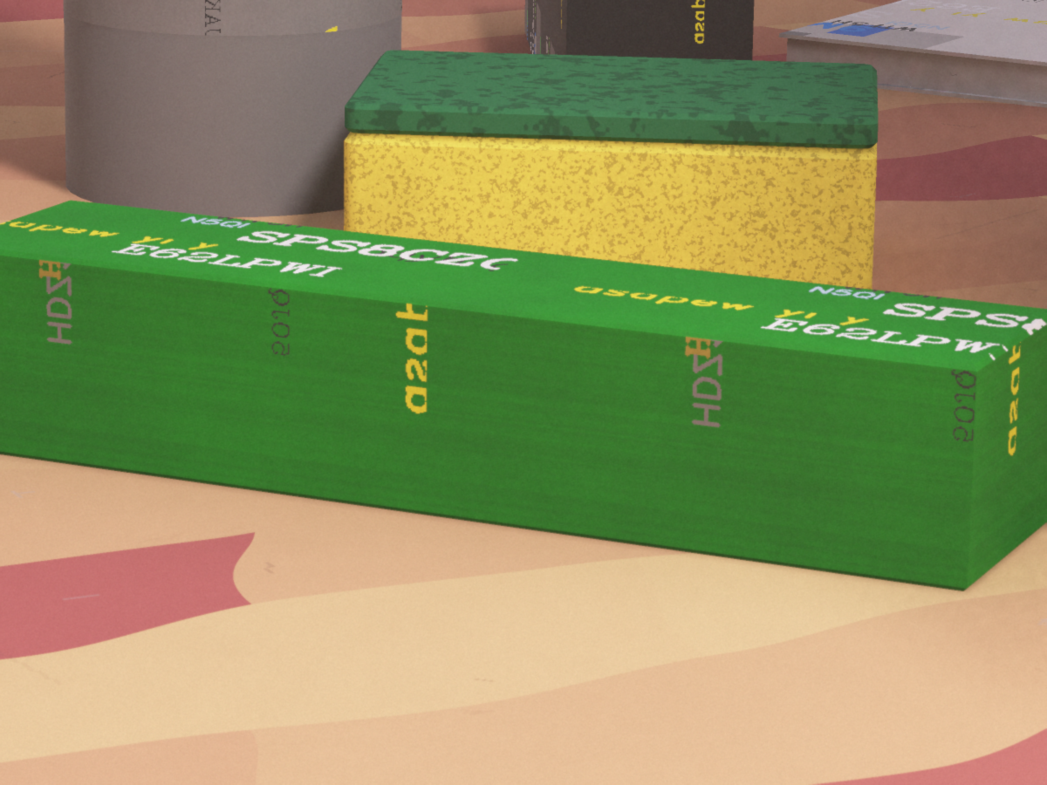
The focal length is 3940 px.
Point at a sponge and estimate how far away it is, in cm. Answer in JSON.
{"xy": [622, 160], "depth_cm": 78.3}
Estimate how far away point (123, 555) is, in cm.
61.0
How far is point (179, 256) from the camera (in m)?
0.654
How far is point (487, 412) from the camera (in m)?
0.625
